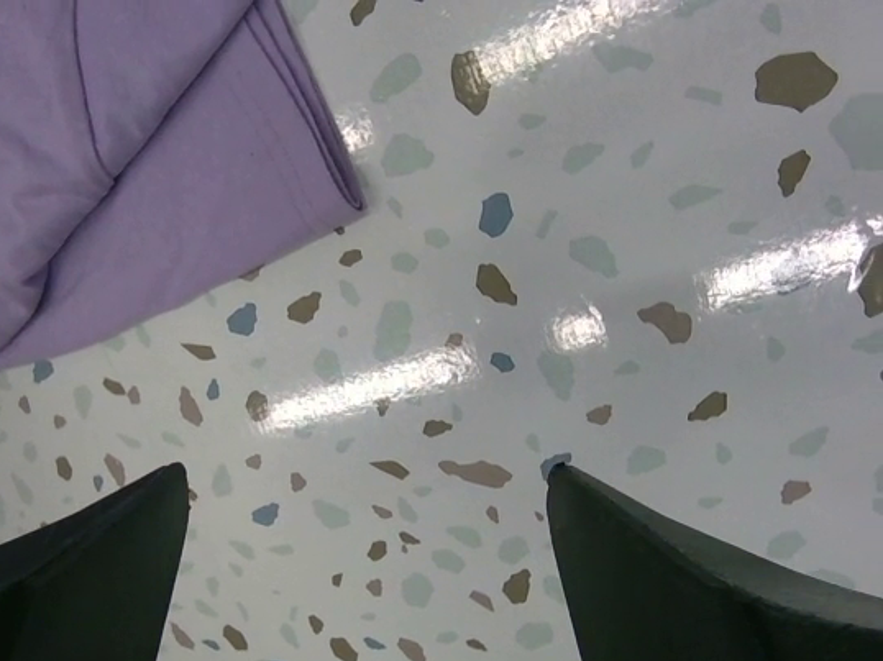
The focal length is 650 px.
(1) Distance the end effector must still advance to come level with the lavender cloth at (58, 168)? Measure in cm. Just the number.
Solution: 16
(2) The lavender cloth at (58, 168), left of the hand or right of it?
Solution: left
